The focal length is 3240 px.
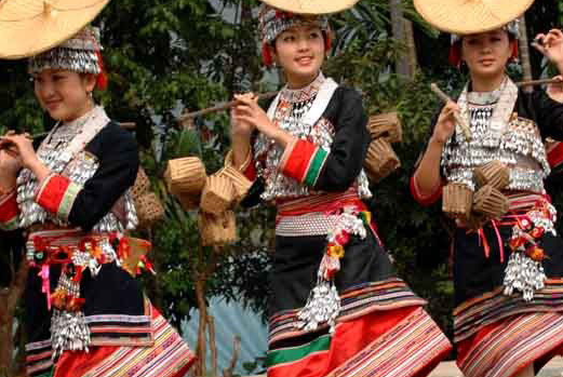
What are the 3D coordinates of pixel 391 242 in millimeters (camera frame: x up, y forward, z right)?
(-445, 26667, 909)

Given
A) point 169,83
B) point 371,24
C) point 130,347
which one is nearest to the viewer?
point 130,347

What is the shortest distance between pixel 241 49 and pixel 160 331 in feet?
52.3

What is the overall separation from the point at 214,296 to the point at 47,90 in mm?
19370

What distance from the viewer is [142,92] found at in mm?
23109

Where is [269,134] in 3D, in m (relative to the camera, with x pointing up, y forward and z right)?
(0.17, 10.21, -0.04)

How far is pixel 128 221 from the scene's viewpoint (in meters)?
10.3

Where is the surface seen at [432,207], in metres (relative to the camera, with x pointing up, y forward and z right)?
(-0.16, 26.05, 1.22)

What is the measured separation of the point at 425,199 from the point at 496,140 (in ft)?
1.17

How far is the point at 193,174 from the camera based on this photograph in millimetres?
10654

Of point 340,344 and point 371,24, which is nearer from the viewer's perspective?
point 340,344

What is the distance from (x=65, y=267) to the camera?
32.3 ft

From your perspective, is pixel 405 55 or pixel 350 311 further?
pixel 405 55

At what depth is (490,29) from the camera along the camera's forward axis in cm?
1130

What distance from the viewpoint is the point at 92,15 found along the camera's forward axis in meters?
10.1

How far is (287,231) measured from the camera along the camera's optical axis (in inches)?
414

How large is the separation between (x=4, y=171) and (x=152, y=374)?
3.11ft

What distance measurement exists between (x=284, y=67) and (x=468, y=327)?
1.27 meters

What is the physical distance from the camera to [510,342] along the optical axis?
1101 cm

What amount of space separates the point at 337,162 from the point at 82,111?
0.82m

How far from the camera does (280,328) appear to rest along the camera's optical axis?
33.7 feet

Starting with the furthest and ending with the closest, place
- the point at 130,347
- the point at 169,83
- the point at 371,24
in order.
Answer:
the point at 371,24
the point at 169,83
the point at 130,347
